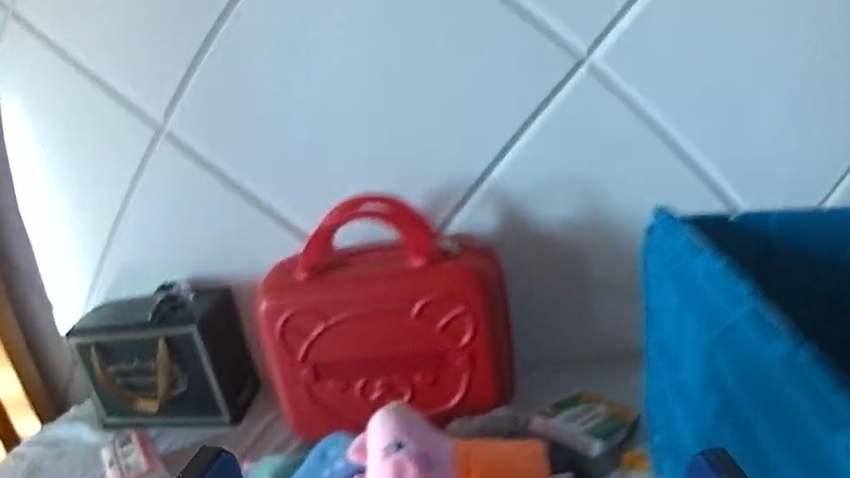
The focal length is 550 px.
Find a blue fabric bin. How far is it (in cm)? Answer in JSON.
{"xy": [810, 396], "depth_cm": 19.9}
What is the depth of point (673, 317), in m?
0.382
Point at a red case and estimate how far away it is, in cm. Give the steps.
Pixel: (387, 321)
Edges: (255, 328), (507, 296)
Size in pixels = sqrt((507 - 255)^2 + (328 - 296)^2) = 254 px
Real size: about 29.7 cm
Distance from the camera = focal length * real size / size in pixels = 550 * 29.7 / 254 = 64.3 cm
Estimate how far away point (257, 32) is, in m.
0.634
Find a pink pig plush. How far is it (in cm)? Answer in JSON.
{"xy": [405, 475], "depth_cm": 43.8}
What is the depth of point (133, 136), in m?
0.688
